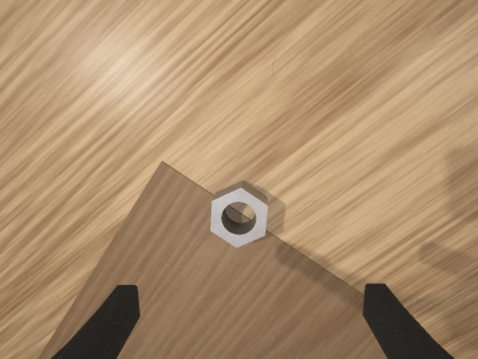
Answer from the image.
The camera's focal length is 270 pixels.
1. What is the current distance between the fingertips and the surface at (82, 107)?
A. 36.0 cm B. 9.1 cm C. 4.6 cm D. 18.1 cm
D.
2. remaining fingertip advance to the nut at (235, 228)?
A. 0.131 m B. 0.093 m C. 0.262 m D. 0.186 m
B.
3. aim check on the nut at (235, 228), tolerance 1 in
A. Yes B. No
A.
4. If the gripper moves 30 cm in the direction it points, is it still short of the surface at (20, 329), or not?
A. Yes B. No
B.
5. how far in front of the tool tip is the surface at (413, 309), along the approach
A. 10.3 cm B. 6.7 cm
A.
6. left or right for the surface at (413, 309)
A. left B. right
B.
